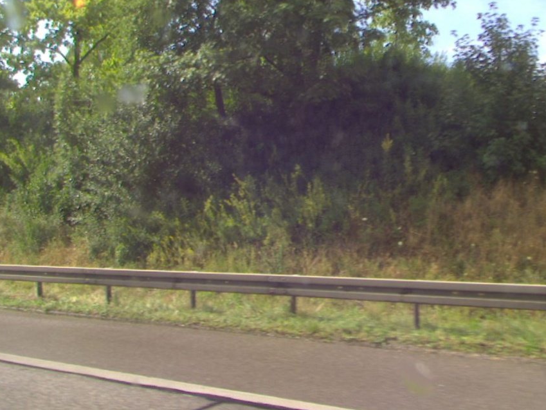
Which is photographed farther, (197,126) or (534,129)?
(197,126)

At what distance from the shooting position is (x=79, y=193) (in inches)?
730

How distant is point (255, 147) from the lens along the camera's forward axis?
17.4 metres

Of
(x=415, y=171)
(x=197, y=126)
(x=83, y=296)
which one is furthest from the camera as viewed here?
(x=197, y=126)

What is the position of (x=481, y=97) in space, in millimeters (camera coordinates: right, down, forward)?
(4486, -2220, 13561)

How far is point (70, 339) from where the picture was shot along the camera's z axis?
8.56 m

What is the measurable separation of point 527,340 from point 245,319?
408cm

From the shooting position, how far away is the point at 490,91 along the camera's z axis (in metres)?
13.8

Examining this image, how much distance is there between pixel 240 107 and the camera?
61.5 ft

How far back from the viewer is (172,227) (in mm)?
15470

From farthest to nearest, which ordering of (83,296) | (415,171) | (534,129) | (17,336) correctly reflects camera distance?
(415,171) > (534,129) > (83,296) > (17,336)

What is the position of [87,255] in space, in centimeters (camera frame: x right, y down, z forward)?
(-485, 128, 1661)

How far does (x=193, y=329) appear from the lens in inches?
368

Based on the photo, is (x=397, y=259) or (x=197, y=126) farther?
(x=197, y=126)

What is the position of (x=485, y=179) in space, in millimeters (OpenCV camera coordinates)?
(4699, -525, 13863)

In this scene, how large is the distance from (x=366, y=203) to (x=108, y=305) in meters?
5.97

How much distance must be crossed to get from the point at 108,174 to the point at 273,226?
5.64 metres

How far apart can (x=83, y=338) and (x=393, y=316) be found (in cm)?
441

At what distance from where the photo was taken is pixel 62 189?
19.4m

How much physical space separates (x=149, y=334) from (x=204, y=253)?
5.95 metres

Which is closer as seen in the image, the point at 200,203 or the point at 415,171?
the point at 415,171

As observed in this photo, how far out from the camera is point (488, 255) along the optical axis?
1210 cm

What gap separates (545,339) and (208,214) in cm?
926
